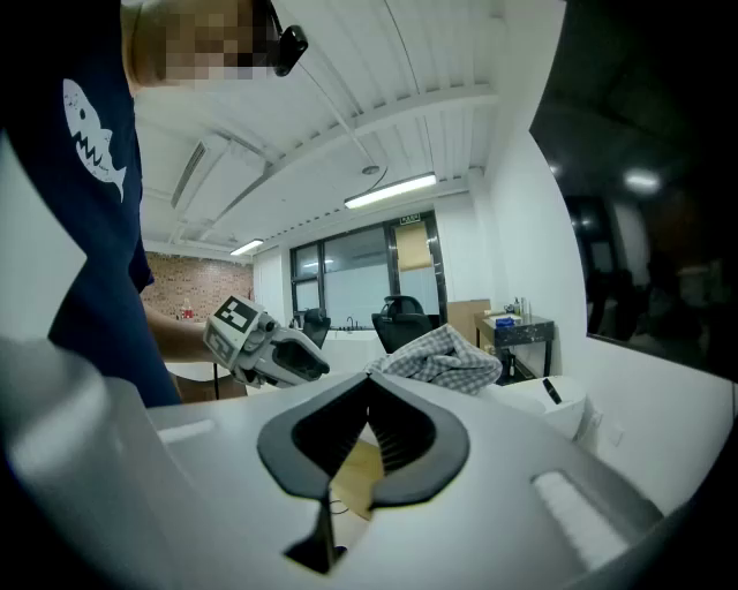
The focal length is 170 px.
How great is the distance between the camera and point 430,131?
4.983 ft

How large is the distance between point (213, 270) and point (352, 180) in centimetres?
388.1

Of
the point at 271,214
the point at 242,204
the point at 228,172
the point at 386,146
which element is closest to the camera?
the point at 228,172

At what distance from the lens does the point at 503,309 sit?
190.2 cm

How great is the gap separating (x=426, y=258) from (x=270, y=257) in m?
3.723

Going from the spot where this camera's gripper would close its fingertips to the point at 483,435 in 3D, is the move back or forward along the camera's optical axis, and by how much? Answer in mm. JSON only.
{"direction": "back", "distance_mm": 63}

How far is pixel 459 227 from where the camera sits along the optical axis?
2443mm

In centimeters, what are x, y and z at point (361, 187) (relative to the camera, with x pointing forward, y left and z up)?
(253.9, 15.0, 160.9)

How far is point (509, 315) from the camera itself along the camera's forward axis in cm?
160.2

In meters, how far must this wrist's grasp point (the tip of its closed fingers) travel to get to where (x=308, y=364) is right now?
0.218

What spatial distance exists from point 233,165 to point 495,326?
2.846m

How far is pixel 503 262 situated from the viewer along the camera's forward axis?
1.921 meters

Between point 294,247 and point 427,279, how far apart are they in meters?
3.284

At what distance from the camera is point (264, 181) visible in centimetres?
176.1

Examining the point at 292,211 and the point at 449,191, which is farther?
the point at 292,211

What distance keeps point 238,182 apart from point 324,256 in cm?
241.5

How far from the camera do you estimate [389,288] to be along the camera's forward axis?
3.203 meters

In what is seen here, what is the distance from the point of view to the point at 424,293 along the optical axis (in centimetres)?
297.3

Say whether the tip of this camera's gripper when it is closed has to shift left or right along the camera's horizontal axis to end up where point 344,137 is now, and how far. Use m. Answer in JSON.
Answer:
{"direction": "left", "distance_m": 0.254}

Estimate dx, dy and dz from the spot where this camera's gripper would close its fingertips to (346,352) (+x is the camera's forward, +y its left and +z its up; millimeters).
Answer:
(2537, 380, -962)

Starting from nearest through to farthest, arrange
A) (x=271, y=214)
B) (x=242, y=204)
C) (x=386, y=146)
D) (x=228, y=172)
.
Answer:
(x=228, y=172)
(x=386, y=146)
(x=242, y=204)
(x=271, y=214)

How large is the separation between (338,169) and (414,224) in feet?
5.345

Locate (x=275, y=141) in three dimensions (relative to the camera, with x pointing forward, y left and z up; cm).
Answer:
(140.0, 104.0, 159.6)

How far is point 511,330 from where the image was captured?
1.072m

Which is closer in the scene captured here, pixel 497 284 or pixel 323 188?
pixel 497 284

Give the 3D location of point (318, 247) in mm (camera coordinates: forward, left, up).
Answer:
(3841, 1196, 942)

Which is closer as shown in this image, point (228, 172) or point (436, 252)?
point (228, 172)
